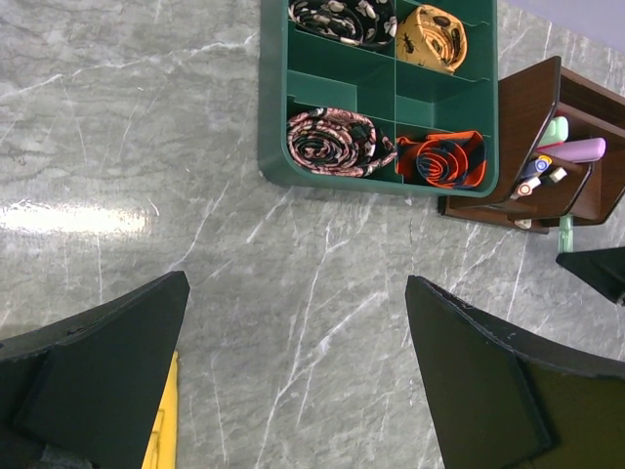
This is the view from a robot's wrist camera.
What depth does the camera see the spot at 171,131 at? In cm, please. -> 32.8 cm
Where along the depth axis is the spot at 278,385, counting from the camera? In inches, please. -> 14.4 in
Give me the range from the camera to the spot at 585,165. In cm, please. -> 40.7 cm
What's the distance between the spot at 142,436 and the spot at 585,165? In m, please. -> 0.474 m
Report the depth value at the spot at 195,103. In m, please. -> 0.337 m
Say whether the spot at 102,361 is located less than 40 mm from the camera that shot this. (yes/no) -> No
